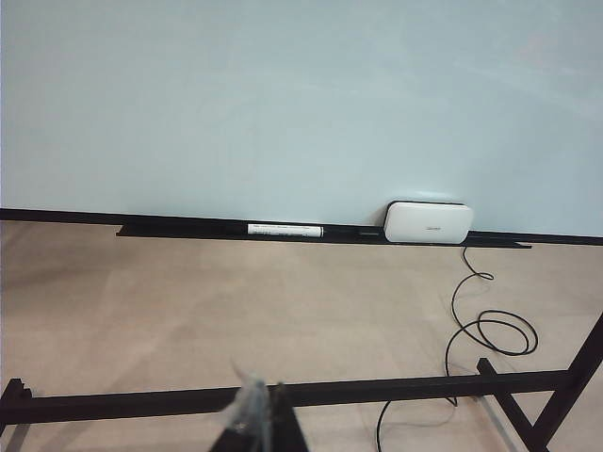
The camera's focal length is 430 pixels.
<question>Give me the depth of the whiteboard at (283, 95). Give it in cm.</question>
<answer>approximately 52.6 cm</answer>
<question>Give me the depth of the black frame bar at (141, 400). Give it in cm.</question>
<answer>approximately 75.9 cm</answer>
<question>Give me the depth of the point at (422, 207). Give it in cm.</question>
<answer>approximately 61.7 cm</answer>
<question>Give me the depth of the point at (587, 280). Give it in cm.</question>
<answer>approximately 197.4 cm</answer>
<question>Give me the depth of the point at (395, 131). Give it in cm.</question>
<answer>approximately 57.4 cm</answer>
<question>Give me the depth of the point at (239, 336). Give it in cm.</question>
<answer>approximately 138.6 cm</answer>
